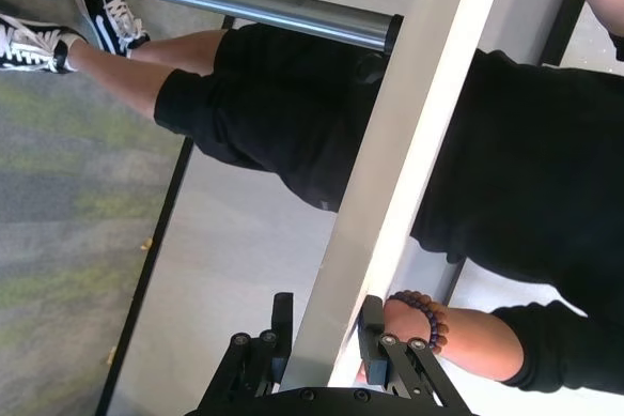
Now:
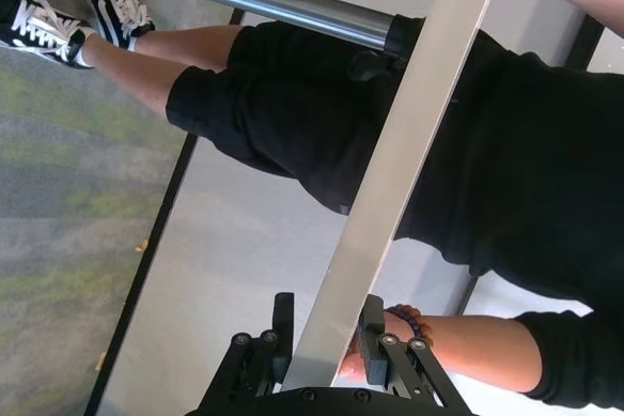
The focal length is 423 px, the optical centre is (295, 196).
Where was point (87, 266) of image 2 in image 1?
[95, 265]
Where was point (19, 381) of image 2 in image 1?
[37, 374]
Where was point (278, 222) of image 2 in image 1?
[274, 218]
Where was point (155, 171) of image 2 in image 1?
[156, 173]
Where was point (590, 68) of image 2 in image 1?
[564, 61]
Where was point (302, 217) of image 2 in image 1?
[297, 212]
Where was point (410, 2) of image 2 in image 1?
[393, 3]
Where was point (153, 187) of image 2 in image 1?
[155, 188]
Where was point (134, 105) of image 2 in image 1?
[133, 112]
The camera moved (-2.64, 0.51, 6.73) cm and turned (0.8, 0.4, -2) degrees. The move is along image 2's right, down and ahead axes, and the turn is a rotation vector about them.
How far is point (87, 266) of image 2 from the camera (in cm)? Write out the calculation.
Match in image 1: (95, 265)
Lens distortion: small
Without the rotation = (95, 265) rotated by (-0.8, -0.4, 2) degrees = (89, 264)
Shift in x = 89 - 87 = 2 px, too small to triangulate
Depth by eye: about 120.7 cm
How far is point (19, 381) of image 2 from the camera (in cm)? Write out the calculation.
Match in image 1: (37, 374)
Lens distortion: small
Without the rotation = (37, 374) rotated by (-0.8, -0.4, 2) degrees = (25, 373)
Shift in y = 373 - 381 = -8 px, too small to triangulate
Depth by eye: about 113.5 cm
